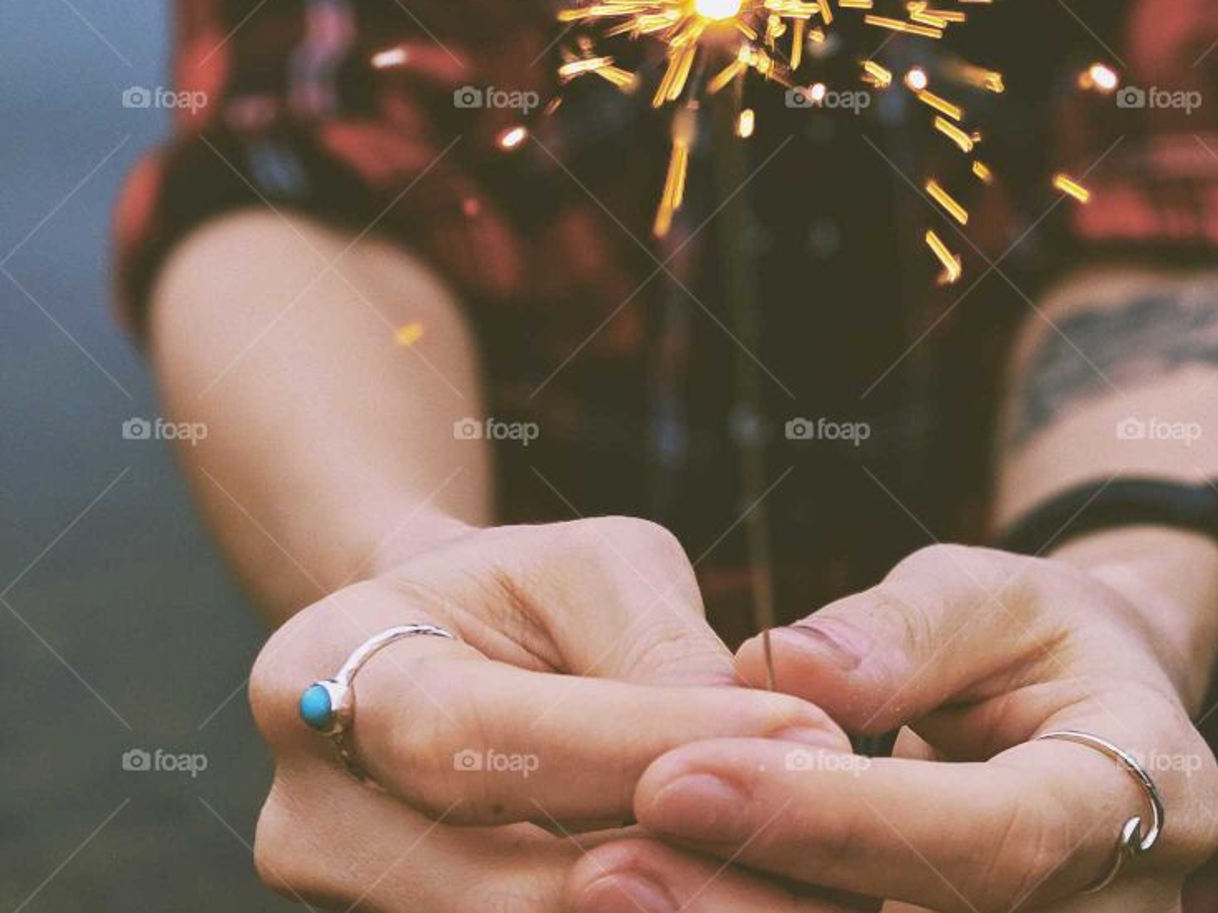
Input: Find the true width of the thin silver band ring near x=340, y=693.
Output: 2.0cm.
